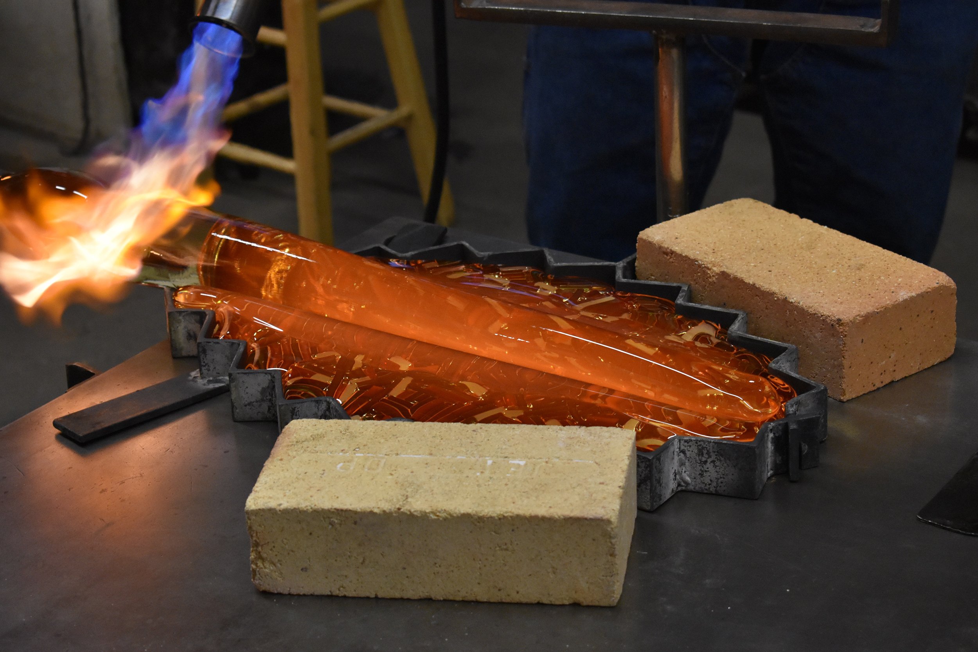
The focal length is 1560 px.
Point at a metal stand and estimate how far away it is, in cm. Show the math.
Location: (671, 124)
Opposite edges: (671, 34), (671, 218)
Size in pixels = 218 - 34 = 184 px
Actual size ≈ 13.6 cm
Distance = focal length · actual size / size in pixels = 1560 · 13.6 / 184 = 115.3 cm
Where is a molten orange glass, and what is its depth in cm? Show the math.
Location: (433, 377)
Opposite edges: (174, 298), (746, 440)
Size in pixels = √((746 - 174)² + (440 - 298)²) = 589 px
Actual size ≈ 40.0 cm
Distance = focal length · actual size / size in pixels = 1560 · 40.0 / 589 = 105.9 cm
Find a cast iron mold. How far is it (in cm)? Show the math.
Location: (655, 467)
Opposite edges: (166, 306), (822, 418)
Size in pixels = √((822 - 166)² + (418 - 306)²) = 665 px
Actual size ≈ 43.7 cm
Distance = focal length · actual size / size in pixels = 1560 · 43.7 / 665 = 102.5 cm
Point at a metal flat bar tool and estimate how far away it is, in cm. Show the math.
Location: (138, 406)
Opposite edges: (62, 431), (226, 378)
Size in pixels = √((226 - 62)² + (431 - 378)²) = 172 px
Actual size ≈ 11.9 cm
Distance = focal length · actual size / size in pixels = 1560 · 11.9 / 172 = 107.9 cm
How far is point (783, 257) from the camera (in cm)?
111.9
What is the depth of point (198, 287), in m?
1.160
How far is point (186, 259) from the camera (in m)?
1.148
